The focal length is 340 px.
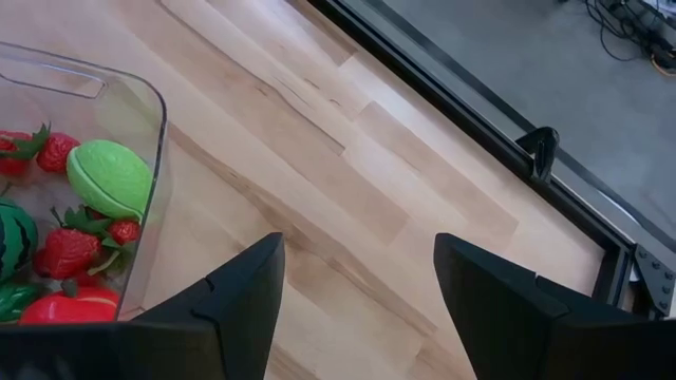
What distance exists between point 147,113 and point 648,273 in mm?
571

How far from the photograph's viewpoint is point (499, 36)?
1.92m

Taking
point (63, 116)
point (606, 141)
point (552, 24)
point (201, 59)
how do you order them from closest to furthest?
point (63, 116), point (201, 59), point (606, 141), point (552, 24)

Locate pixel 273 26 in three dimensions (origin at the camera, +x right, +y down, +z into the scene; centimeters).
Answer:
(-7.3, -18.5, 39.4)

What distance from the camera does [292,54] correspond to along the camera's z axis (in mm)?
389

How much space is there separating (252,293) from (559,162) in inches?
77.85

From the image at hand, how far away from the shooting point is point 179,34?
0.36 meters

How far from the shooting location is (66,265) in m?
0.23

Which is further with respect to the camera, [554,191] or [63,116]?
[554,191]

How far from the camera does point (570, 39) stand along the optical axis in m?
2.10

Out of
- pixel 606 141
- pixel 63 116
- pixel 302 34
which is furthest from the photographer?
pixel 606 141

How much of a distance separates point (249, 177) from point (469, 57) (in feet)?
5.86

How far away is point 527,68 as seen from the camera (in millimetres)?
1897

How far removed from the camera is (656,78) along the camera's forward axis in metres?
2.20

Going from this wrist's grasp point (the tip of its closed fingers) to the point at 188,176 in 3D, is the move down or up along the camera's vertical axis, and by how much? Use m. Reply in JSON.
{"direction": "up", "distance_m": 0.028}

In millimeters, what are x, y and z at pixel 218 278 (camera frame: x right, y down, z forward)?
(-25, 19, 73)

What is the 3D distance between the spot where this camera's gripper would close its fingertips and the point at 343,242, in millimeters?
225

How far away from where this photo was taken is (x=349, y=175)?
35.7 cm

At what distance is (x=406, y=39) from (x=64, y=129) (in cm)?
166.5

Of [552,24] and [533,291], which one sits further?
[552,24]

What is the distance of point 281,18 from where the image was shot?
1.318ft

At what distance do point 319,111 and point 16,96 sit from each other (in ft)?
0.88

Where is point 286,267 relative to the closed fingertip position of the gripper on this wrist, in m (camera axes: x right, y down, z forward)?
(-0.055, 0.053, 0.199)

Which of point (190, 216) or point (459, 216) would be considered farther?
point (459, 216)

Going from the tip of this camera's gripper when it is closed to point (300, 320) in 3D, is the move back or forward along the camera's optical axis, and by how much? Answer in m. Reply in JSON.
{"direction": "forward", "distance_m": 0.187}

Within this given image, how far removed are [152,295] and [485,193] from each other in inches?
13.83

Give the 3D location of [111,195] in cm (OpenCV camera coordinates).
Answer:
(-16.4, 0.6, 24.8)
